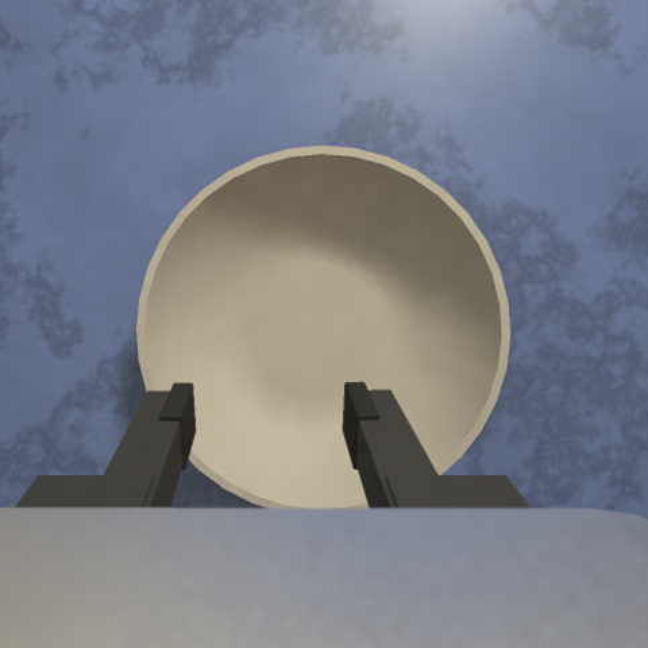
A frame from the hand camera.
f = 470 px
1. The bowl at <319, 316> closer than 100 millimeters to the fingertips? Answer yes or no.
yes
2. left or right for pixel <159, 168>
left
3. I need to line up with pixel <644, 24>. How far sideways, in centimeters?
right: 15.1 centimeters
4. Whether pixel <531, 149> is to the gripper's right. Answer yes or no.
yes
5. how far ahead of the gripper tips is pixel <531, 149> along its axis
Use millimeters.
103 millimeters
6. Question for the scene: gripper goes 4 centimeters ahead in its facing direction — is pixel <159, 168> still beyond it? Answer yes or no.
yes
